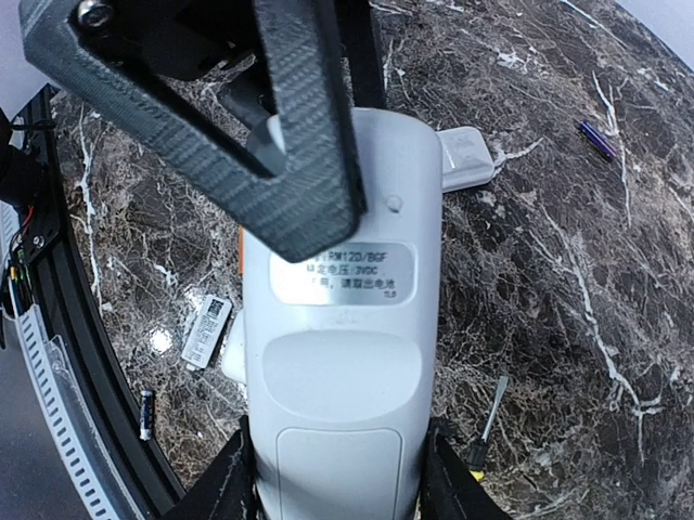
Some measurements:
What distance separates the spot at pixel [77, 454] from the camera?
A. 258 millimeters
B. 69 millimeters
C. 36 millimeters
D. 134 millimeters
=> A
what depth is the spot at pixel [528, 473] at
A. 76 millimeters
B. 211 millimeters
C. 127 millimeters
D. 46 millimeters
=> B
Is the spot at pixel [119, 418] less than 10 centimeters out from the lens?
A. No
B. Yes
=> A
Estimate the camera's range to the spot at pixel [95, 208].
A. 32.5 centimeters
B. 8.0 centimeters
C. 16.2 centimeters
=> A
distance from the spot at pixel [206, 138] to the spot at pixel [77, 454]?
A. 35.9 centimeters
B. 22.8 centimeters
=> A
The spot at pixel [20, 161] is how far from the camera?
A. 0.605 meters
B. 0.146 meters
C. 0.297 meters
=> C
